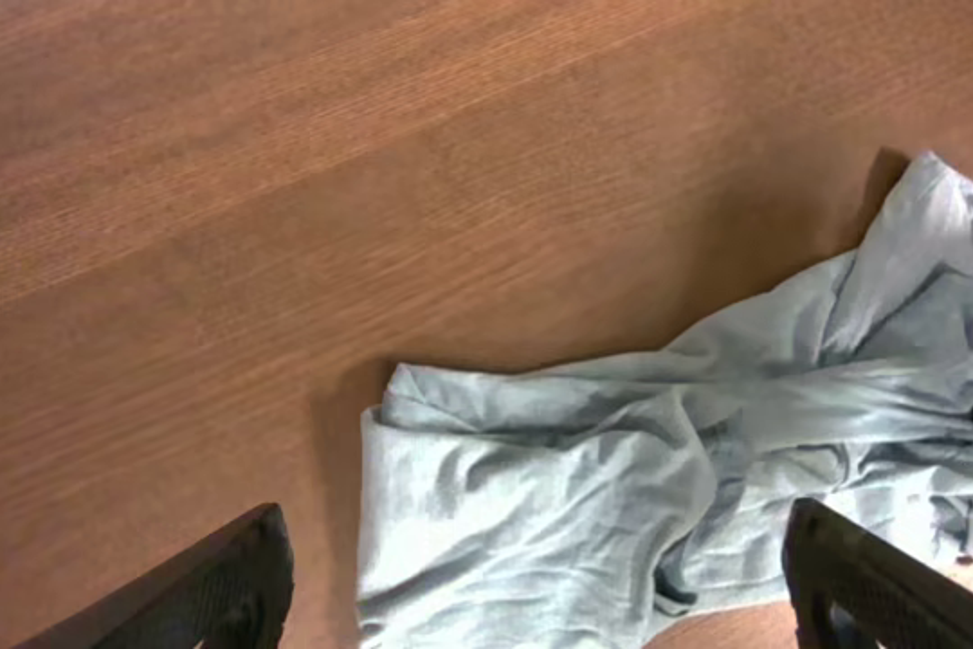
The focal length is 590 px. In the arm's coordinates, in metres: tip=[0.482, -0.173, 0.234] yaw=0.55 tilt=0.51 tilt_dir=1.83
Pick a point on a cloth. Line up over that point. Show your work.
Cloth: pixel (582, 485)
Where the gripper would land: (471, 397)
Gap right in the picture ~ 0.063 m
Gap up in the picture ~ -0.049 m
Picture right, in the arm's axes = (cos(yaw), sin(yaw)) = (cos(0.55), sin(0.55)) = (0.853, 0.523)
Picture up, in the arm's axes = (-sin(yaw), cos(yaw)) = (-0.523, 0.853)
Move = gap right * picture right + gap up * picture up = 0.063 * (0.853, 0.523) + (-0.049) * (-0.523, 0.853) = (0.079, -0.009) m
New position = tip + move = (0.482, -0.173) + (0.079, -0.009) = (0.561, -0.182) m
Distance to move = sqrt(0.079**2 + (-0.009)**2) = 0.080 m
Lined up already (within 0.02 m)? 0.080 >= 0.02, so no
